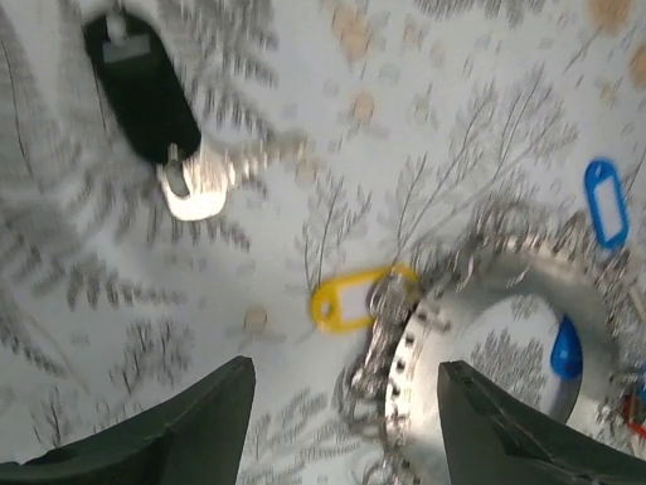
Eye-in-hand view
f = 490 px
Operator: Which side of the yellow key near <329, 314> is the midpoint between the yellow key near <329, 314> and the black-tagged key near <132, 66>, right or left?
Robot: Left.
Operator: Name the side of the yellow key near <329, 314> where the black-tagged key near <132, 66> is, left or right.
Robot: Left.
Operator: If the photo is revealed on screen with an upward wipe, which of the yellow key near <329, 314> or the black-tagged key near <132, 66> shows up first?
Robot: The yellow key.
